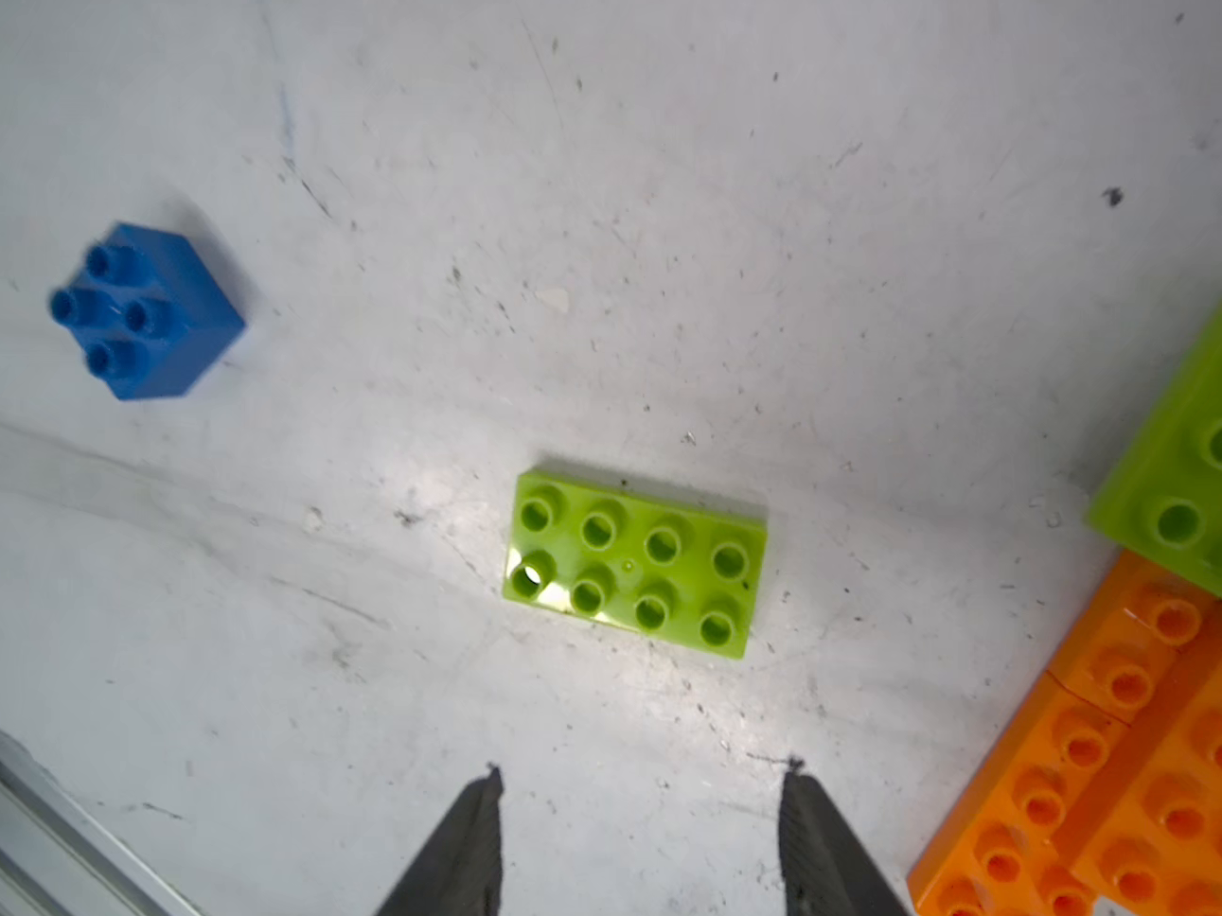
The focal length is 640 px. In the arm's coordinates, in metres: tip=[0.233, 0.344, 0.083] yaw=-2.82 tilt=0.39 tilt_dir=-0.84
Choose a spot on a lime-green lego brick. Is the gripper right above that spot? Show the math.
Lime-green lego brick: at (618, 558)
Where the gripper would land: (690, 650)
Error right in the picture ≈ -0.018 m
Error up in the picture ≈ 0.020 m
Picture right, in the arm's axes = (cos(yaw), sin(yaw)) = (cos(-2.82), sin(-2.82)) = (-0.949, -0.316)
Picture up, in the arm's axes = (-sin(yaw), cos(yaw)) = (0.316, -0.949)
Move = error right × picture right + error up × picture up = -0.018 × (-0.949, -0.316) + 0.020 × (0.316, -0.949) = (0.023, -0.013) m
Target = tip + move = (0.233, 0.344) + (0.023, -0.013) = (0.256, 0.331) m
Distance to move = √(0.023² + (-0.013)²) = 0.026 m
Lined up (within 0.02 m)? 0.026 ≥ 0.02, so no
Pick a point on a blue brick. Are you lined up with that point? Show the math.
Blue brick: at (145, 310)
Where the gripper would land: (690, 650)
Error right in the picture ≈ -0.141 m
Error up in the picture ≈ 0.076 m
Picture right, in the arm's axes = (cos(yaw), sin(yaw)) = (cos(-2.82), sin(-2.82)) = (-0.949, -0.316)
Picture up, in the arm's axes = (-sin(yaw), cos(yaw)) = (0.316, -0.949)
Move = error right × picture right + error up × picture up = -0.141 × (-0.949, -0.316) + 0.076 × (0.316, -0.949) = (0.158, -0.028) m
Target = tip + move = (0.233, 0.344) + (0.158, -0.028) = (0.391, 0.316) m
Distance to move = √(0.158² + (-0.028)²) = 0.160 m
Lined up (within 0.02 m)? 0.160 ≥ 0.02, so no
